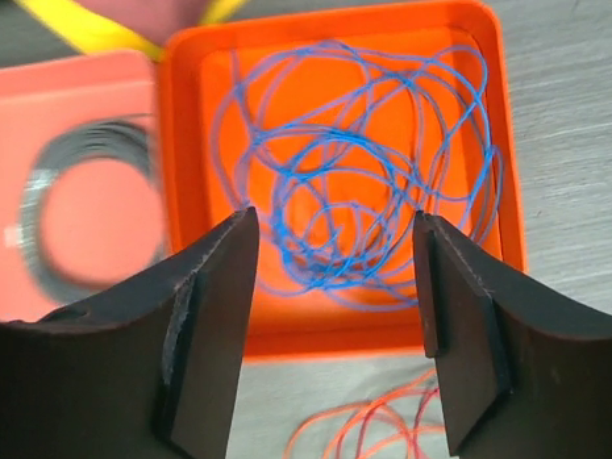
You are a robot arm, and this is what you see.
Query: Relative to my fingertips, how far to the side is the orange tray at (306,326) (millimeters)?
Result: 23 left
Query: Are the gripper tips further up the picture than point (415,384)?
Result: yes
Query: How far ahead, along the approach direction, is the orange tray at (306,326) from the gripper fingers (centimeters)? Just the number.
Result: 4.7
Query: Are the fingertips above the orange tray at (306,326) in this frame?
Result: yes
